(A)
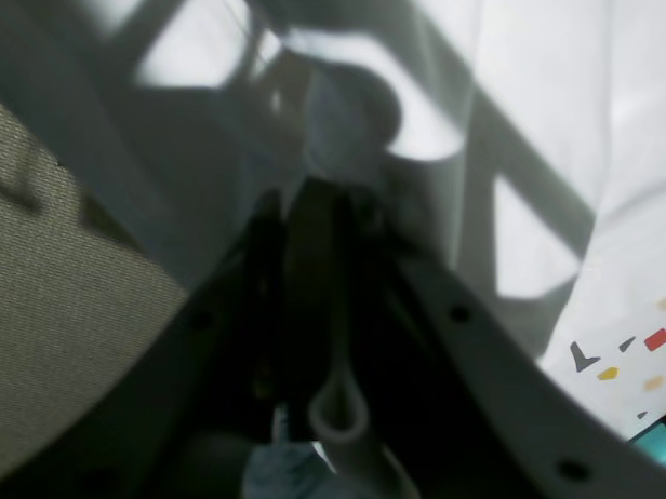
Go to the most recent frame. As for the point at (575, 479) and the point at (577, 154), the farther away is the point at (577, 154).
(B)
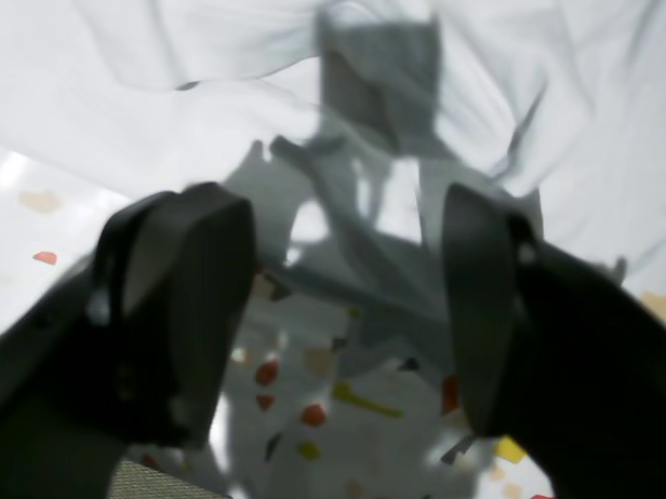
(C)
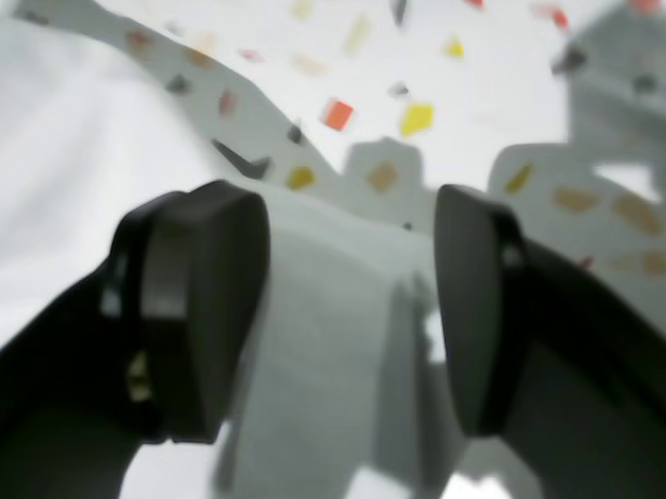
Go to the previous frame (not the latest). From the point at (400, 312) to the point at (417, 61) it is 0.097 m.
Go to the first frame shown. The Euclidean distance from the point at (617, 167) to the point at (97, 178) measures 0.157 m.
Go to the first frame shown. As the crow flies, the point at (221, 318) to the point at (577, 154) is 0.139 m.
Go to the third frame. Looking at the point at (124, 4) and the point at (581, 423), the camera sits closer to the point at (581, 423).
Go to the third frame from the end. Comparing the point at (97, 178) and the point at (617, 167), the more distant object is the point at (617, 167).
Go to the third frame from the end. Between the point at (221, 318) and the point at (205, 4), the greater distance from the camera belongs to the point at (205, 4).
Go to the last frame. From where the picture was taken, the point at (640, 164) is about 0.168 m away.
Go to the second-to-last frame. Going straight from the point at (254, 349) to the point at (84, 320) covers 0.158 m.
